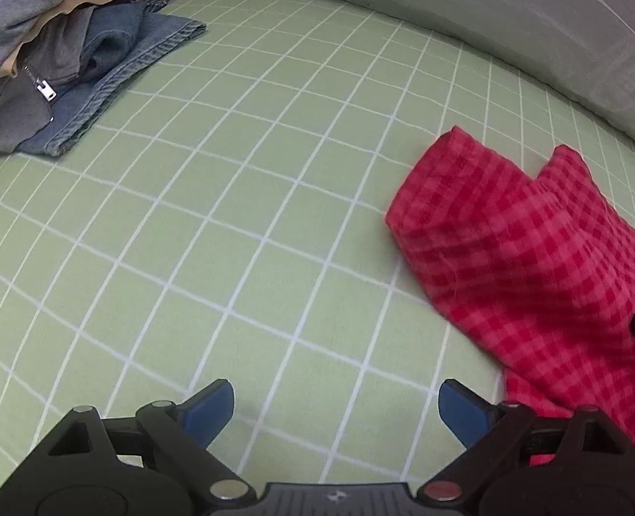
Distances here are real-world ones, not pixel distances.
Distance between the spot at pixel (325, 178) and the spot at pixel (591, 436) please They're about 20.4cm apart.
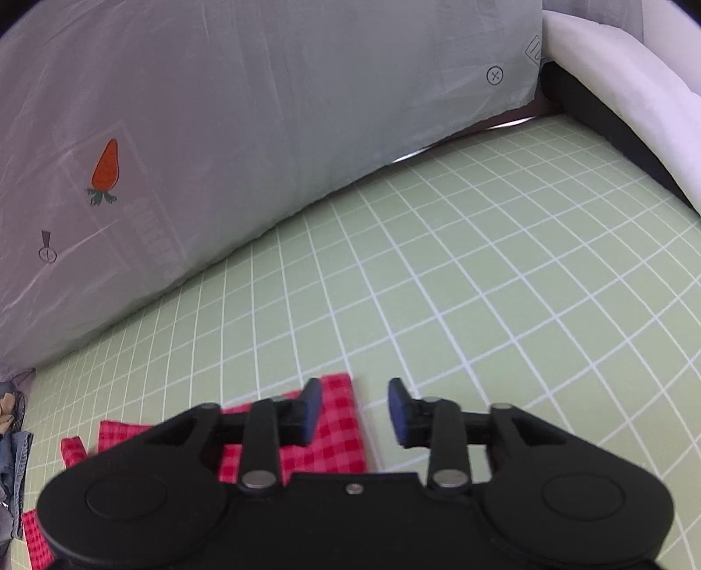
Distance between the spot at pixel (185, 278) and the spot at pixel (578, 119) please They're about 62.5cm apart.
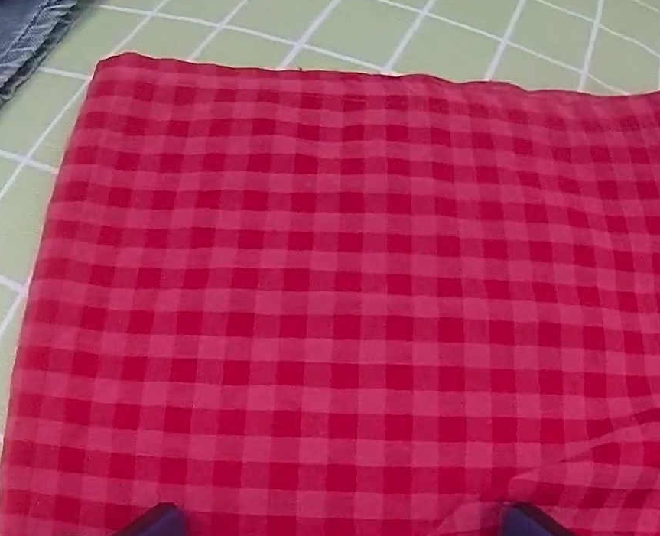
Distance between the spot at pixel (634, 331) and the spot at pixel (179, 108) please They're about 18.1cm apart.
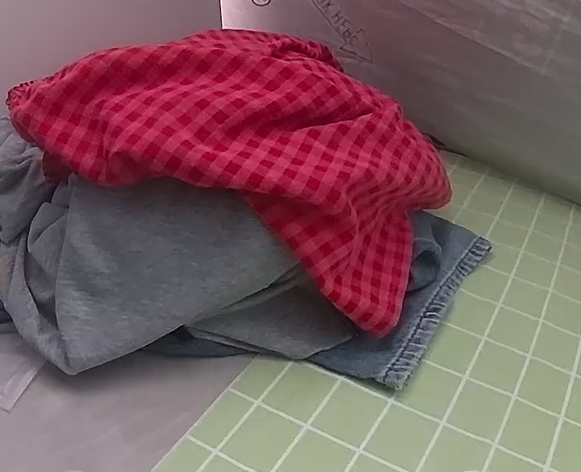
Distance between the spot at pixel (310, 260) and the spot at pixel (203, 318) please They're about 8.7cm apart.
